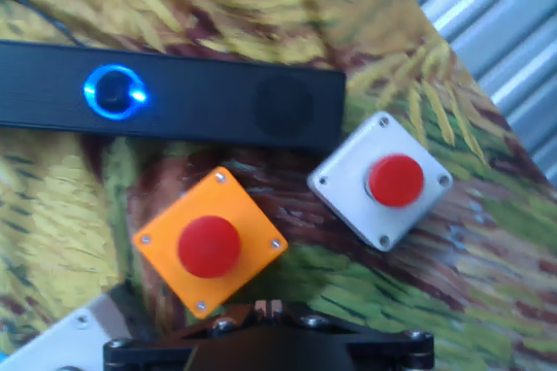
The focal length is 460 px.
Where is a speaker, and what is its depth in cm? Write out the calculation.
Location: (19, 83)
Edges: (138, 135), (145, 53)
Apparent span = √((145 − 138)² + (135 − 53)²) = 82 px
True span ≈ 5.6 cm
Distance = focal length × true span / apparent span = 460 × 5.6 / 82 = 31.4 cm
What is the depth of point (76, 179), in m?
0.371
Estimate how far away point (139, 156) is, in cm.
37.4
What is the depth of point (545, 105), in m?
0.401
